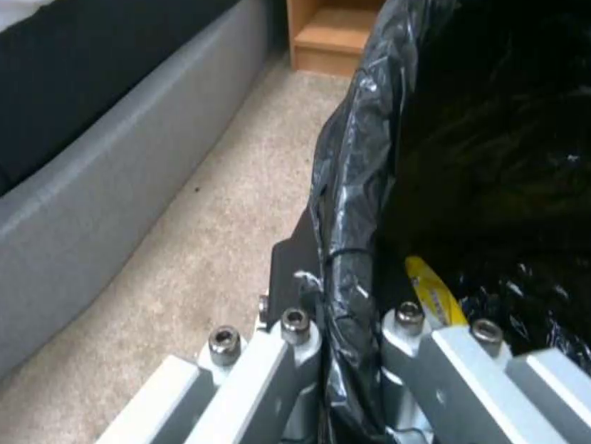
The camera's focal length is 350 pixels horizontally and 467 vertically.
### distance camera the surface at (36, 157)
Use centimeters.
44.0 cm.

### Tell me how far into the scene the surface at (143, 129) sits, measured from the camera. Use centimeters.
55.5 cm.

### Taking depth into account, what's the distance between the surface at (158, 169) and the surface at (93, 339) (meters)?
0.237 m.

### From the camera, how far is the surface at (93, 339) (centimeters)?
50.1 cm.

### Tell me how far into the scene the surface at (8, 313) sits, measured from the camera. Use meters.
0.435 m.

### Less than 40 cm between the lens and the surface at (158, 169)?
No.

